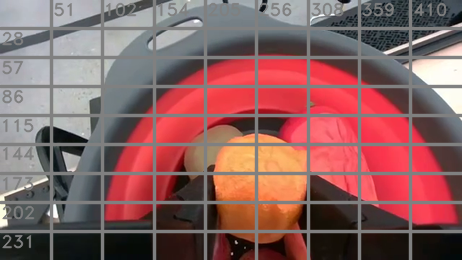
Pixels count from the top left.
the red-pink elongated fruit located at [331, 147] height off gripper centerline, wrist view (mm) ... 3 up
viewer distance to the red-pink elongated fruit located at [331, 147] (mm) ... 130
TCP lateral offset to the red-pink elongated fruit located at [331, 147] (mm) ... 45 right
